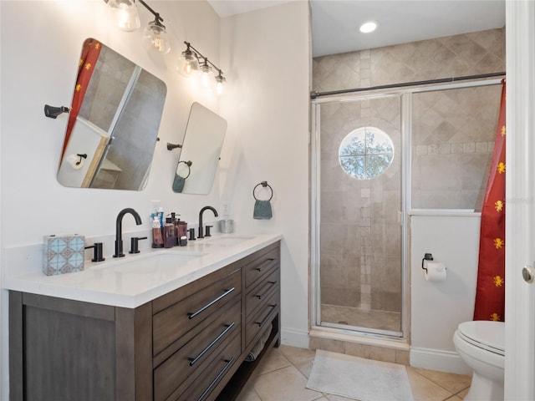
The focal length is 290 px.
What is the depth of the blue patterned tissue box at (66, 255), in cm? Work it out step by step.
Edge pixels: (42, 255), (84, 255)
Actual size ≈ 16.0 cm
Apparent size = 84 − 42 = 42 px
Depth = focal length × actual size ÷ apparent size = 290 × 16.0 ÷ 42 = 110.5 cm
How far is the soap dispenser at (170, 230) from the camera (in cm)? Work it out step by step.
Edge pixels: (170, 216), (170, 248)
Actual size ≈ 18.8 cm
Apparent size = 248 − 216 = 32 px
Depth = focal length × actual size ÷ apparent size = 290 × 18.8 ÷ 32 = 170.4 cm
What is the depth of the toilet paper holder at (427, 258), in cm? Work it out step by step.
Edge pixels: (431, 253), (421, 266)
Actual size ≈ 11.7 cm
Apparent size = √((431 − 421)² + (266 − 253)²) = 16 px
Depth = focal length × actual size ÷ apparent size = 290 × 11.7 ÷ 16 = 212.1 cm
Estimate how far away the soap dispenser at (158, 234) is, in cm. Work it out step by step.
Edge pixels: (156, 215), (158, 248)
Actual size ≈ 19.1 cm
Apparent size = √((158 − 156)² + (248 − 215)²) = 33 px
Depth = focal length × actual size ÷ apparent size = 290 × 19.1 ÷ 33 = 167.8 cm
